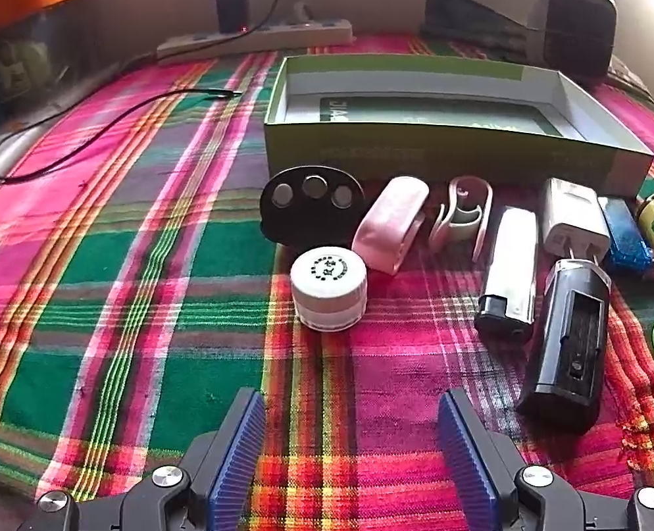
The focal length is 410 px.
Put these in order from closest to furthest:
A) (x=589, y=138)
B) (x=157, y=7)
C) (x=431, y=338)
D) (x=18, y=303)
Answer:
(x=431, y=338) → (x=18, y=303) → (x=589, y=138) → (x=157, y=7)

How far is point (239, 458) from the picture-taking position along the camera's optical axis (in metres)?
0.09

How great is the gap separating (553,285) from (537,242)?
3.5 cm

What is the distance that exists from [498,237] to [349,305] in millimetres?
79

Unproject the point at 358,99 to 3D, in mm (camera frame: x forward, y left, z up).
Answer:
(302, -24, 132)

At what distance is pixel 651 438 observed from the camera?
0.10 meters

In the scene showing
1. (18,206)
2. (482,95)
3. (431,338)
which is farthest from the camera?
(482,95)

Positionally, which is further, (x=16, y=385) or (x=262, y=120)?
(x=262, y=120)

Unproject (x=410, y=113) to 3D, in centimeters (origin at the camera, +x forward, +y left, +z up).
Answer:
(28.0, -6.0, 11.3)

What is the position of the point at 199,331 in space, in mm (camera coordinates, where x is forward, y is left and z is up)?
(147, 48, -25)

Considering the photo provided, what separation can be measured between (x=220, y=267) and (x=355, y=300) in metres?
0.07

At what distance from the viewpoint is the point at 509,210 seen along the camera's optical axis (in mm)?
180

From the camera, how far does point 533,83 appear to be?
0.981 ft

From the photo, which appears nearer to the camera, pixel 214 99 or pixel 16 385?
pixel 16 385

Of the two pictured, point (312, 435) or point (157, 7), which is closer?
point (312, 435)

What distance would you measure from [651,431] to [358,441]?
0.359ft

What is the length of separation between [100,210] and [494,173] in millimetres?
226

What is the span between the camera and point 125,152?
266 mm

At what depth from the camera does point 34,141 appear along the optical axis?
0.32m

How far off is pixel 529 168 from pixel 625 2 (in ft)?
2.04

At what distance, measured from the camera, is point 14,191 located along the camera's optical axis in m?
0.25

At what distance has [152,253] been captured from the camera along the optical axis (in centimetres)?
18.1

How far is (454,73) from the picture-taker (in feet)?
0.98
